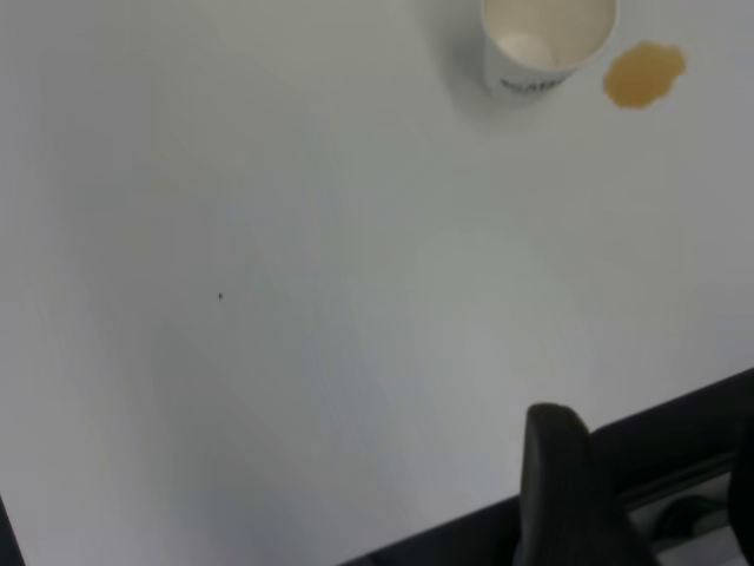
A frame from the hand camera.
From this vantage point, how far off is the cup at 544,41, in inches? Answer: 22.9 in
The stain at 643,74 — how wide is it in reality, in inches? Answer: 1.8 in
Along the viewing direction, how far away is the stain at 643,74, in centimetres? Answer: 58.8 cm
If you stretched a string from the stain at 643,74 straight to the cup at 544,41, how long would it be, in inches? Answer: 3.3 in
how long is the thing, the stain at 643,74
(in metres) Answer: 0.070 m
